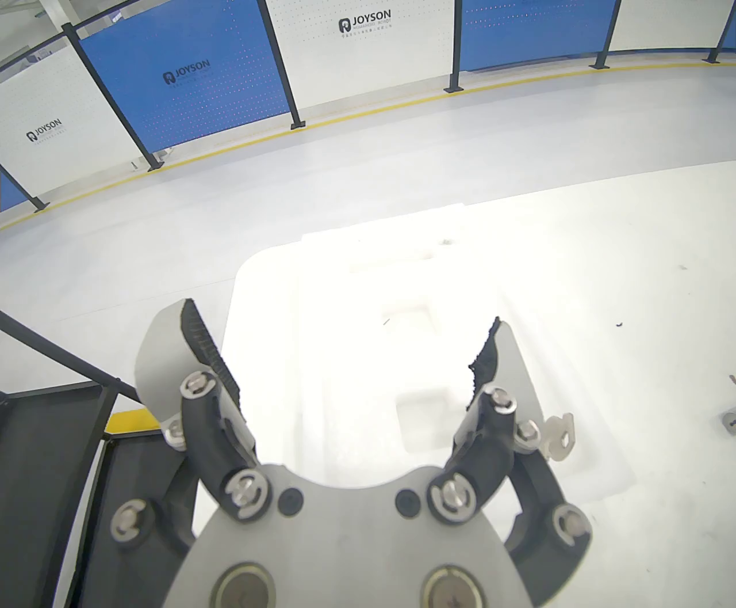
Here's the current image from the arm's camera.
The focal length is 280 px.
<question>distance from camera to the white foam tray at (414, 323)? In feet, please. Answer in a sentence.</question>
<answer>The camera is 0.8 feet from the white foam tray at (414, 323).</answer>
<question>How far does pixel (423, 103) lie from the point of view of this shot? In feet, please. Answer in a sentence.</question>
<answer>The camera is 7.3 feet from pixel (423, 103).</answer>
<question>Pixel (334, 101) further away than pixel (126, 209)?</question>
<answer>Yes.</answer>
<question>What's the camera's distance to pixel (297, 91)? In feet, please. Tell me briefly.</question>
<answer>7.1 feet, roughly.</answer>
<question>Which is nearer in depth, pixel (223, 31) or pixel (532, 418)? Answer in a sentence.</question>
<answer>Pixel (532, 418) is closest.</answer>
